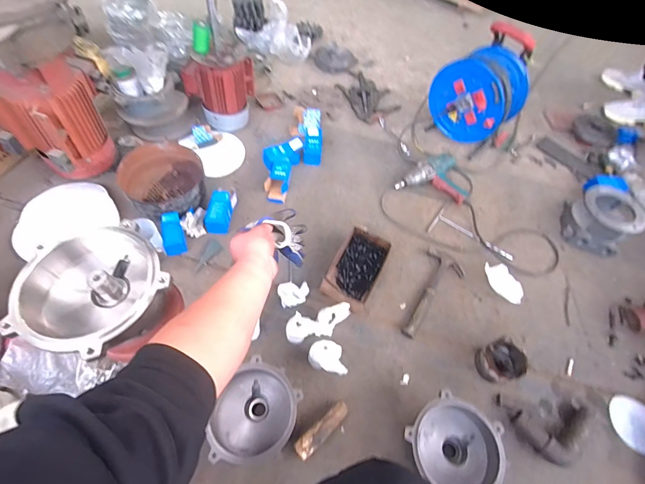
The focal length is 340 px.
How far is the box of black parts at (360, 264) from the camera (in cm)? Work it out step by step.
Edges: (374, 235), (338, 302)
Physical size across the line of sight ≈ 22.7 cm
Size in the image = sqrt((374 - 338)^2 + (302 - 235)^2) = 76 px
Depth = focal length * physical size / size in the image = 340 * 22.7 / 76 = 101.6 cm
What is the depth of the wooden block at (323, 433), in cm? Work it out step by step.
Edges: (297, 455), (346, 405)
Physical size across the line of sight ≈ 16.4 cm
Size in the image = sqrt((346 - 297)^2 + (455 - 405)^2) = 70 px
Depth = focal length * physical size / size in the image = 340 * 16.4 / 70 = 79.7 cm
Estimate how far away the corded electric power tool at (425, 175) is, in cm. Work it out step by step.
Edges: (399, 180), (469, 196)
Physical size across the line of sight ≈ 26.0 cm
Size in the image = sqrt((469 - 399)^2 + (196 - 180)^2) = 72 px
Depth = focal length * physical size / size in the image = 340 * 26.0 / 72 = 122.8 cm
